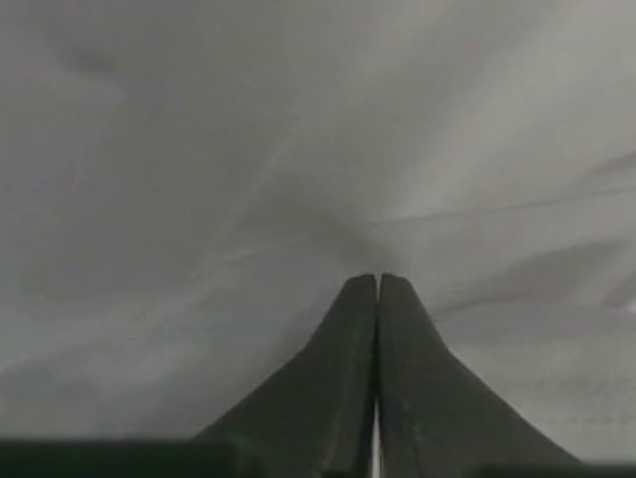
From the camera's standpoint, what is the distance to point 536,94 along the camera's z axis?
151mm

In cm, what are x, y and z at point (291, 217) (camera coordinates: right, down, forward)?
(-0.5, -0.4, 15.6)

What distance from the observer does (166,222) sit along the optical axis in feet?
0.50

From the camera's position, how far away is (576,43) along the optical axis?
149 millimetres

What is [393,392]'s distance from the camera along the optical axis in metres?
0.10

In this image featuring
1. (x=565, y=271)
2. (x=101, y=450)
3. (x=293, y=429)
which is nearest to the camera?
(x=101, y=450)

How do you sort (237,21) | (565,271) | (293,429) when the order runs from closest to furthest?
(293,429)
(237,21)
(565,271)

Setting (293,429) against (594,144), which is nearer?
(293,429)

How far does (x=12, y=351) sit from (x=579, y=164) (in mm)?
108

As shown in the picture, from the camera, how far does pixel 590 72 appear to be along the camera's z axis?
152 millimetres

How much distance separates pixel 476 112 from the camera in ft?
0.49

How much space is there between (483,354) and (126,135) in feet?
0.27

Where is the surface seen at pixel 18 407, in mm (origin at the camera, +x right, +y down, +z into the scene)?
(-54, 30, 162)

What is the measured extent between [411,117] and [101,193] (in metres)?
0.05

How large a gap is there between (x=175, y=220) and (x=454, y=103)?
0.172 feet

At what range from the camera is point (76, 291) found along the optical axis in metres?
0.16

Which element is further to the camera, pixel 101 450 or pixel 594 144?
pixel 594 144

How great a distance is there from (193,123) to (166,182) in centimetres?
1.1

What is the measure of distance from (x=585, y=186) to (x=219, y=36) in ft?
0.24

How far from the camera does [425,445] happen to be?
79 mm

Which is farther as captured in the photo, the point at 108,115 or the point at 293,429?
the point at 108,115

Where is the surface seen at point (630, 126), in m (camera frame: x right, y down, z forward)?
(0.058, -0.021, 0.158)

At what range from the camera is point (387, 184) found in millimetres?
154
